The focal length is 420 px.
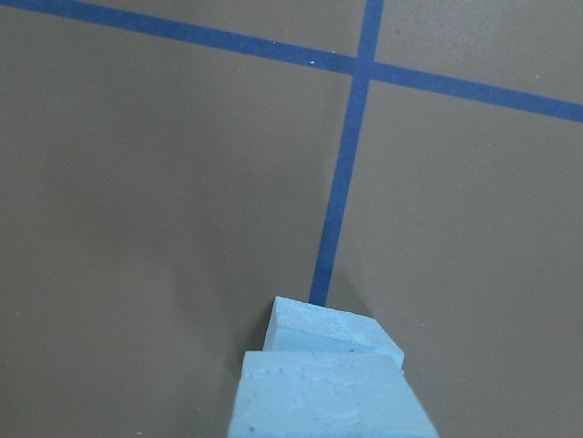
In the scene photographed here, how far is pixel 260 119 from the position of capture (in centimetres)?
23.5

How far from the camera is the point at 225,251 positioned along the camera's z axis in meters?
0.237

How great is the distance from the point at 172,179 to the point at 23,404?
151 millimetres

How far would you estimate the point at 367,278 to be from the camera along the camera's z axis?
0.241 meters

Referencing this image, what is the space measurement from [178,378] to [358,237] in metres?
0.128

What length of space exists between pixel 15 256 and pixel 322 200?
0.172m

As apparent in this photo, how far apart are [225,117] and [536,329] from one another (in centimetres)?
21.7

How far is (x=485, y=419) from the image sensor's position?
246 millimetres

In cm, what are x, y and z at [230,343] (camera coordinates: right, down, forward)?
(-3.4, 6.9, 23.8)

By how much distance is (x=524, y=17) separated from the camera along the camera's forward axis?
23.9cm

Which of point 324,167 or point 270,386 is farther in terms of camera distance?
point 324,167

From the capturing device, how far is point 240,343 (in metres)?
0.239

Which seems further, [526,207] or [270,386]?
[526,207]

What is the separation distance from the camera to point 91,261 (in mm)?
233

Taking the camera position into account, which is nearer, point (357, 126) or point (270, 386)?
point (270, 386)

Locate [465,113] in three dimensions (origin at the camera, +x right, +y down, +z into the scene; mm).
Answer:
(99, -61, 240)

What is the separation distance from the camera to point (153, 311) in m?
0.236

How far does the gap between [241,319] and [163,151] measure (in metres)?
0.103

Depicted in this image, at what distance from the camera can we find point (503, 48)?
239 millimetres

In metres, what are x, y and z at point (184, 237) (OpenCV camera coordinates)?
(-0.060, 0.009, 0.235)

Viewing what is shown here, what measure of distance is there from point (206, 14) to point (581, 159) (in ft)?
0.749
